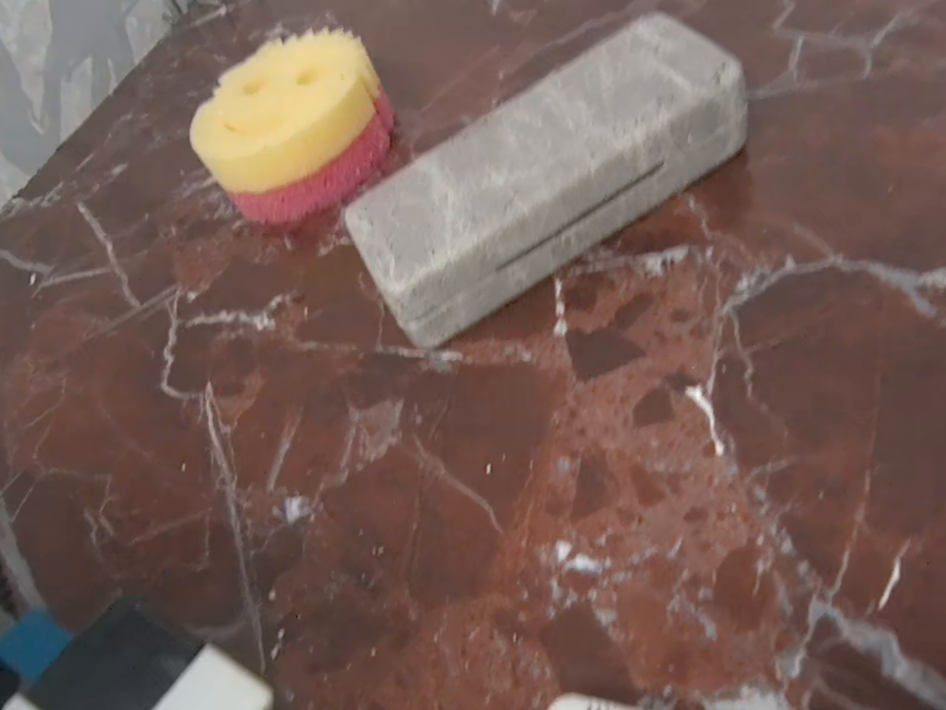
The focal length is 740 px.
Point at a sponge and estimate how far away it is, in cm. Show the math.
Location: (293, 125)
Edges: (217, 181), (375, 73)
Apparent size = sqrt((375 - 217)^2 + (181 - 73)^2) = 191 px
True size ≈ 9.4 cm
Depth = focal length * true size / apparent size = 740 * 9.4 / 191 = 36.4 cm
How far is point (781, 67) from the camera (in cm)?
32.6
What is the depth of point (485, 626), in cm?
23.1
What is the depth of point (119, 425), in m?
0.342
